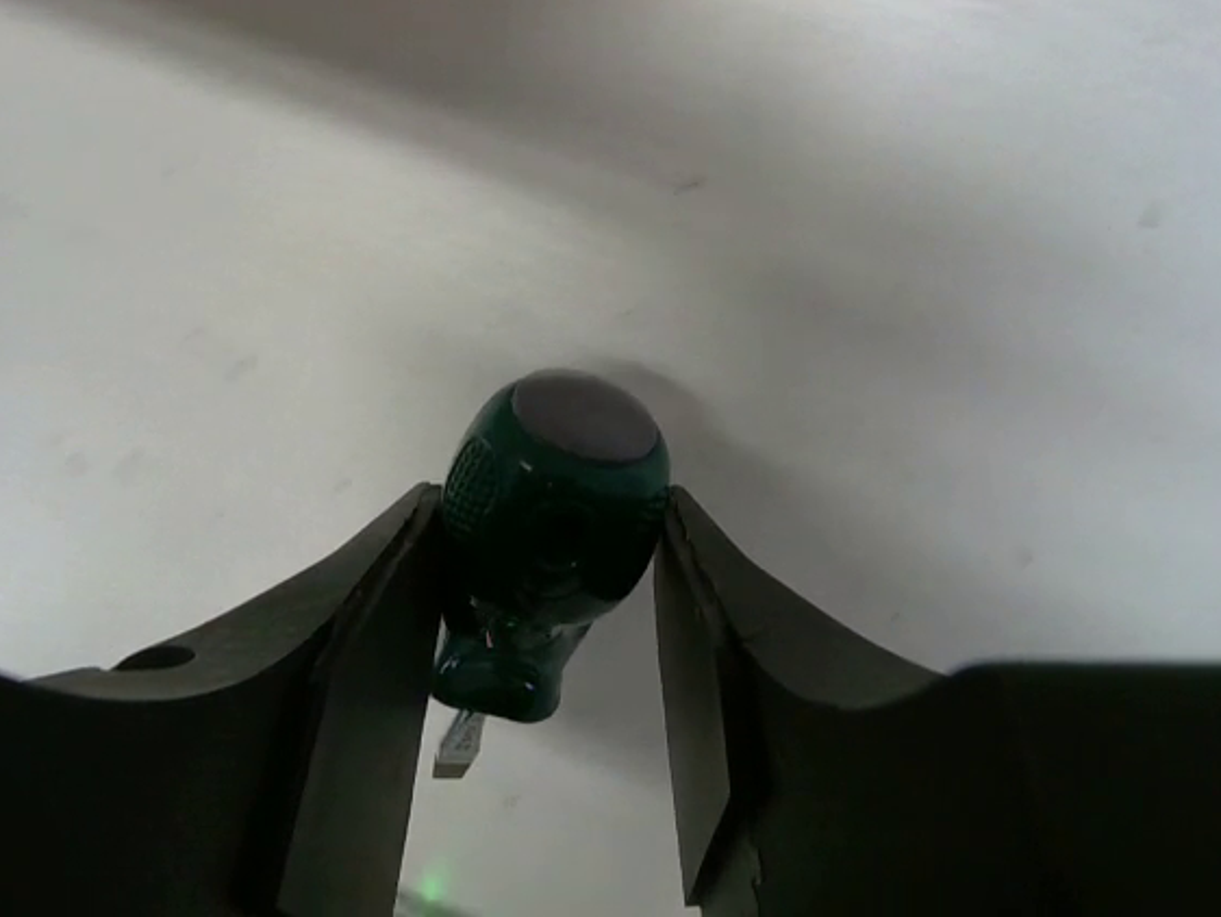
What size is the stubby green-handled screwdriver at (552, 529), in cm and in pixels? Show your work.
Real span ≈ 5.8 cm
Endpoints: (544, 718), (560, 373)
Span in pixels = √((560 − 544)² + (718 − 373)²) = 345 px
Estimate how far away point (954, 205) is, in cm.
14.1
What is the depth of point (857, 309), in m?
0.151
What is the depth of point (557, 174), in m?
0.150
